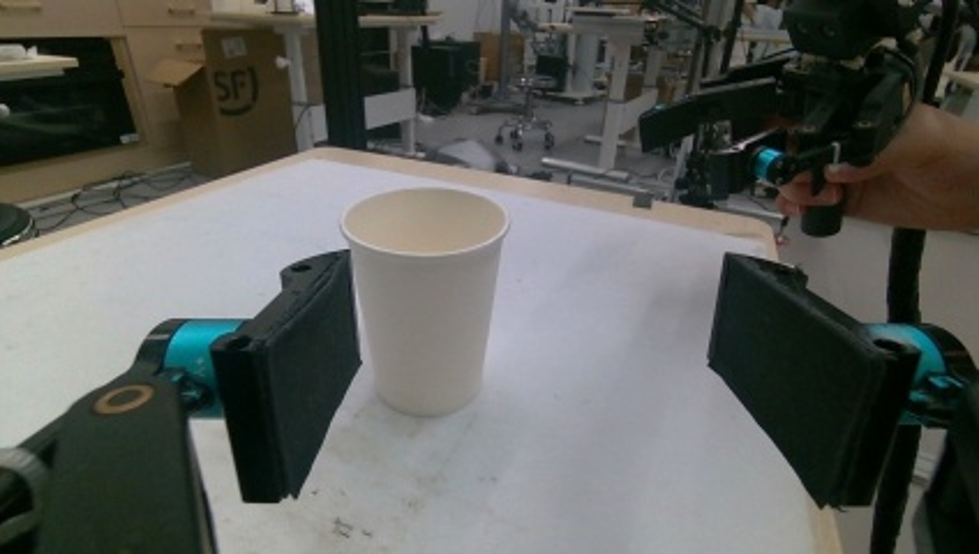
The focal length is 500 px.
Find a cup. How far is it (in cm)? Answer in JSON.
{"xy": [426, 301], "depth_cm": 19.8}
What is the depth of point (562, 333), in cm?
30.3
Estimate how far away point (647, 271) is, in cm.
38.1
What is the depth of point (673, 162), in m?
2.95
